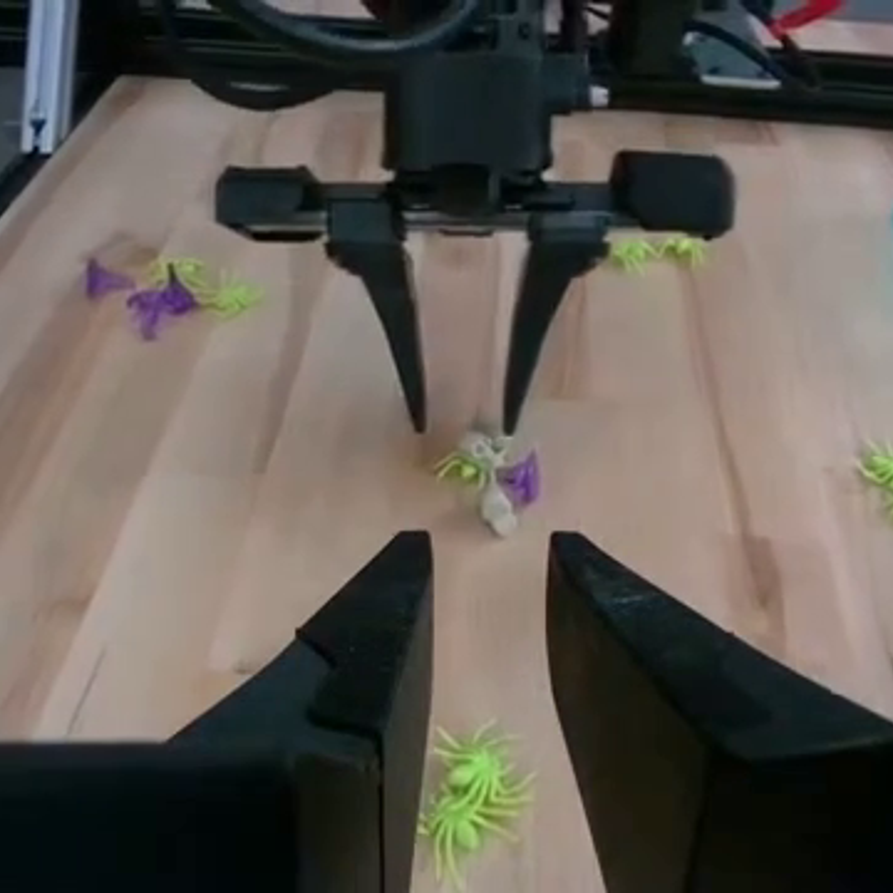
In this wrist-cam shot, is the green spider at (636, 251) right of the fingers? Yes
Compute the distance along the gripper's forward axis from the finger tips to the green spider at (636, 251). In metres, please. About 0.340 metres
